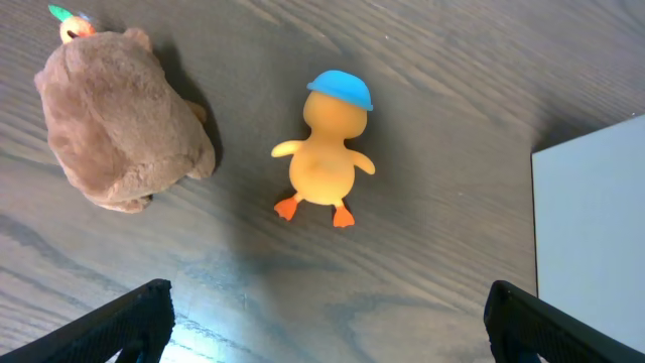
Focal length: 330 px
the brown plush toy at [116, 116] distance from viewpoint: 17.3 centimetres.
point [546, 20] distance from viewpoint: 36.8 centimetres.
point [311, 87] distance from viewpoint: 24.5 centimetres.
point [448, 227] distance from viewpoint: 28.9 centimetres.
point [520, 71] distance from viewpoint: 34.5 centimetres.
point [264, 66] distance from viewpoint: 28.5 centimetres.
